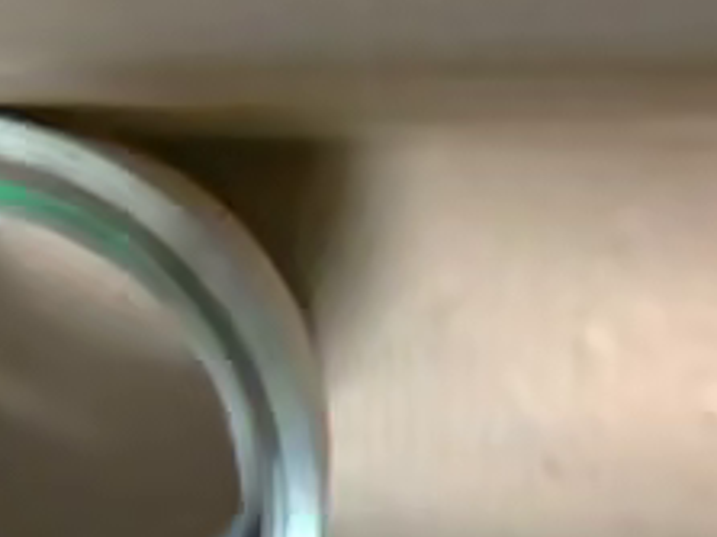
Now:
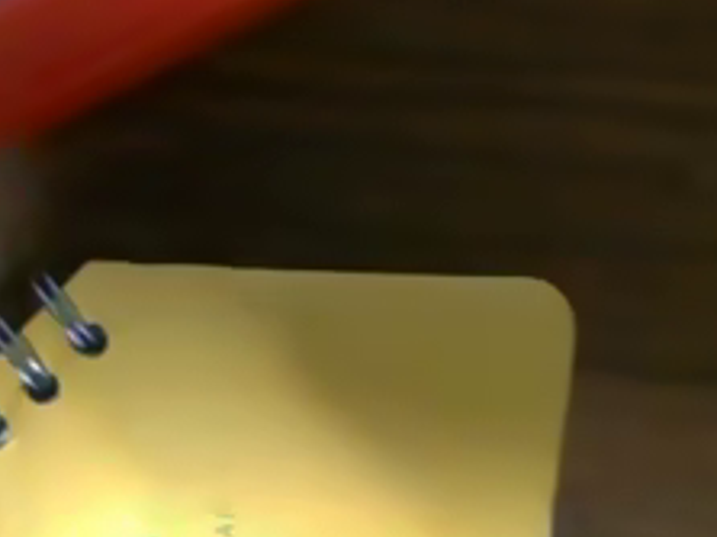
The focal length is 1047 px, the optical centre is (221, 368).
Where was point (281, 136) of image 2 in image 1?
out of view
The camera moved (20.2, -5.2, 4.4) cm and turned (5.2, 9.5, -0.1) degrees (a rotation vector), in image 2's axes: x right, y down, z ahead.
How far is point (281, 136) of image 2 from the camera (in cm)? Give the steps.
Same point in image 1: out of view, so can't triangulate
Depth by eye ≈ 14.4 cm
